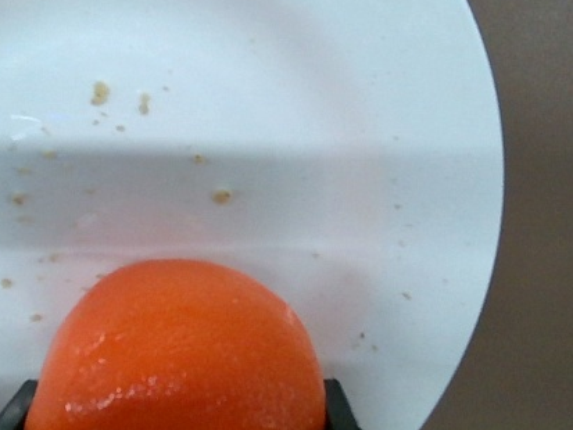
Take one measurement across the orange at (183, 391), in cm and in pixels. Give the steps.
Physical size ~ 6.8 cm
Endpoints: (36, 391), (322, 391)
Size in the image = 322 - 36 = 286 px
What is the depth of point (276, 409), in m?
0.120
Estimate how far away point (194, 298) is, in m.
0.131
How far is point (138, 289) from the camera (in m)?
0.134
